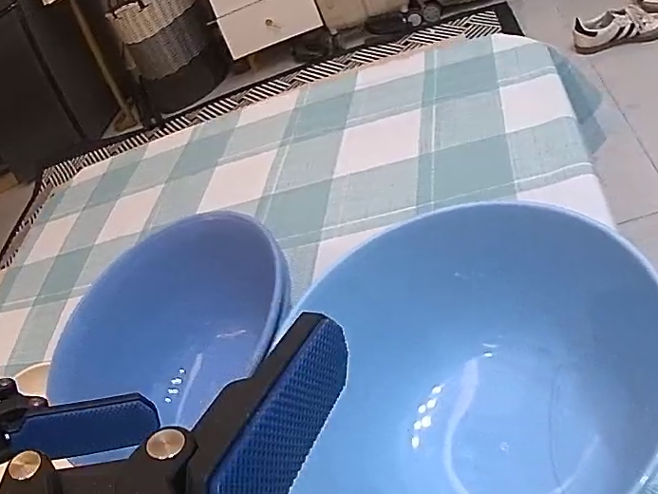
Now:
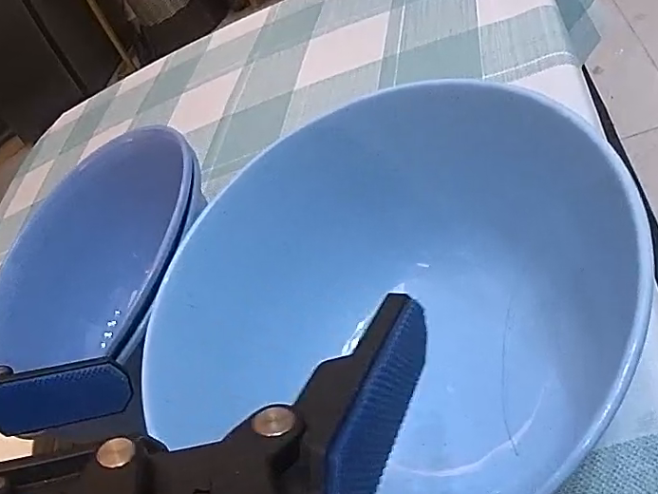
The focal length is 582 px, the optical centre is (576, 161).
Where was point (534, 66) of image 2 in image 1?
[560, 174]
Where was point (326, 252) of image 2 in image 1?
[405, 335]
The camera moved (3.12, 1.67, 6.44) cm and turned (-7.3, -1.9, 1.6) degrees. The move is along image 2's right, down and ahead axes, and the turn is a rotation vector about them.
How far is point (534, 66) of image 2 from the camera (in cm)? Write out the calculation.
In image 1: (560, 174)
Lens distortion: small
Corrected for the turn = (560, 174) rotated by (7.3, 1.9, -1.6) degrees = (579, 100)
Disparity in x = 579 - 534 = 45 px
Pixels from centre = 579 - 576 = 3 px
Depth = (focal length * move right - pixels from centre * move ahead) / disparity = (582 * 3.12 - 3 * 6.44) / 45 = (1815.84 - 19.32) / 45 = 1796.52 / 45 = 39.9 cm
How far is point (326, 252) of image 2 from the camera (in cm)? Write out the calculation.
In image 1: (405, 335)
Lens distortion: too large to triangulate
Estimated depth ≈ 23.6 cm
